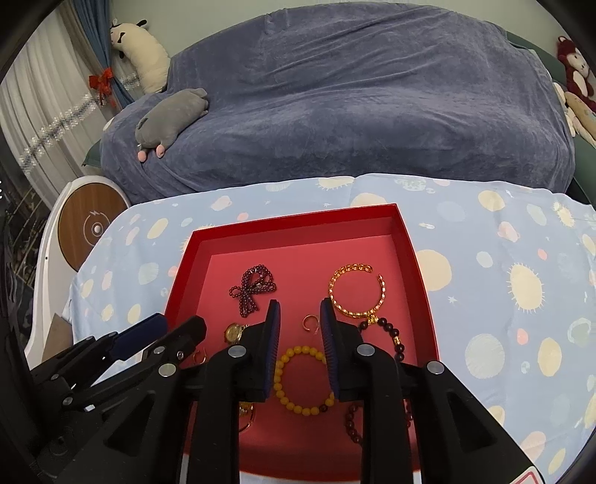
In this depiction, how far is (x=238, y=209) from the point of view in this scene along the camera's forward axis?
1.164ft

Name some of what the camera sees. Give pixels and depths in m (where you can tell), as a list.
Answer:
- garnet bead bow [253, 289]: 0.248 m
- yellow bead bracelet [304, 380]
- red tray [403, 252]: 0.211 m
- gold chain cuff [356, 294]
- small gold ring [310, 322]

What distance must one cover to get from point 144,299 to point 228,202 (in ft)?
0.689

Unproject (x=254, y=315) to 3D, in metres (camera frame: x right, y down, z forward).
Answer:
(-0.047, 0.068, 0.235)

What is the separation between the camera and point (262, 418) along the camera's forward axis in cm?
16.6

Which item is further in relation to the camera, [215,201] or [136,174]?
[136,174]

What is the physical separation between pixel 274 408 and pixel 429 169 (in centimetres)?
76.7

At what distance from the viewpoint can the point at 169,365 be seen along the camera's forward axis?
68mm

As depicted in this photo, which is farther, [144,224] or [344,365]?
[144,224]

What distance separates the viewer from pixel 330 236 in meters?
0.264

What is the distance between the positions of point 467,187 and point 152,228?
22.36 inches

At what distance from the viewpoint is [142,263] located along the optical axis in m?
0.333

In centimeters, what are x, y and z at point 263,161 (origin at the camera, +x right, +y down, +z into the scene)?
(-12.5, -30.7, 75.0)

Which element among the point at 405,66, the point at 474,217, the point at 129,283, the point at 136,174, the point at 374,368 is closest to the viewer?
the point at 374,368

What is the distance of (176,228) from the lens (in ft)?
1.211

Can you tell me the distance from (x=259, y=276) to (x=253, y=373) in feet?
0.610

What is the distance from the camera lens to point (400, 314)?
199 millimetres

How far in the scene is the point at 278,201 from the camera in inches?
13.55
